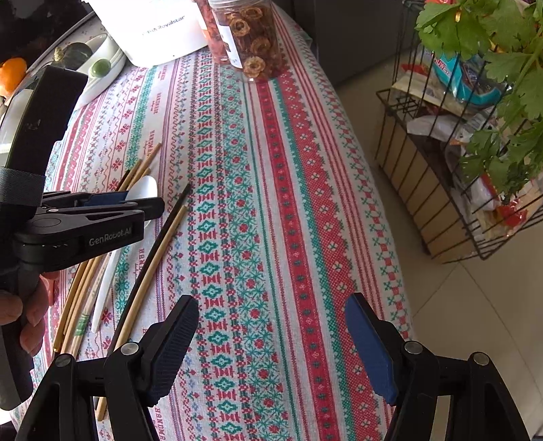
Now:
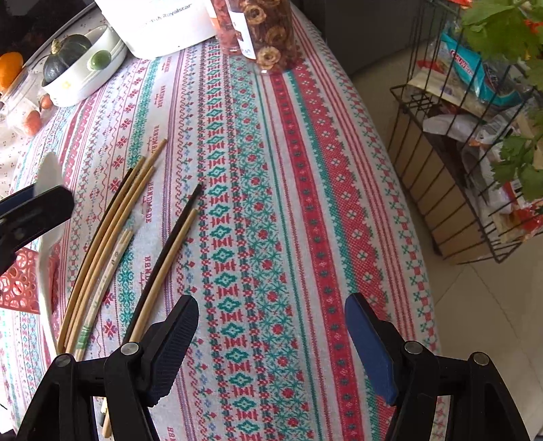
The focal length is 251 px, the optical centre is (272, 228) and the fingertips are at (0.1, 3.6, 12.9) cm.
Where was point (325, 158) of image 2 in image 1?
[302, 159]
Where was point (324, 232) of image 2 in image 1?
[298, 225]
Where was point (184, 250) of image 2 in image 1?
[174, 243]
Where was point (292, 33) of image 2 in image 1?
[276, 42]
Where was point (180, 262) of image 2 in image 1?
[170, 254]
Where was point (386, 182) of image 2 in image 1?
[359, 180]
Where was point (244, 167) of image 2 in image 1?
[229, 168]
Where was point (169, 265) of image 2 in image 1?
[161, 256]
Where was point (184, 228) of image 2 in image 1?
[175, 223]
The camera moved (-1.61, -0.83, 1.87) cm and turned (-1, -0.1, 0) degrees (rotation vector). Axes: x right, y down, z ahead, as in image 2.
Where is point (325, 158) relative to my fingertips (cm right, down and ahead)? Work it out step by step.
Match in image 1: (302, 159)
Lens distortion: too large to triangulate
Depth ≈ 19.0 cm
Right of the camera ≈ 4.2 cm
Down from the camera ≈ -5.5 cm
From the fingertips = (right, down, depth) - fingertips = (4.2, -5.5, 19.0) - (0.1, 3.6, 12.9) = (4.1, -9.1, 6.1) cm
Between the fingers? no
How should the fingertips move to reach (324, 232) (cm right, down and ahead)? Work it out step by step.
Match in image 1: (298, 225)
Lens distortion: small
Without the rotation = (298, 225) rotated by (1, 0.1, 0) degrees = (298, 221)
Disparity in x = 298 - 324 = -26 px
Pixels from centre = 298 - 272 = 26 px
Depth = (focal length * move right - pixels from centre * move ahead) / disparity = (251 * (-1.61) - 26 * 1.87) / (-26) = (-404.11 - 48.62) / (-26) = -452.73 / (-26) = 17.4 cm
Right of the camera = (x - centre x) * depth / focal length = (324 - 272) * 17.4 / 251 = 3.6 cm
Down from the camera = (y - centre y) * depth / focal length = (232 - 228) * 17.4 / 251 = 0.3 cm
From the fingertips = (right, down, depth) - fingertips = (3.6, 0.3, 17.4) - (0.1, 3.6, 12.9) = (3.5, -3.3, 4.5) cm
Between the fingers? no
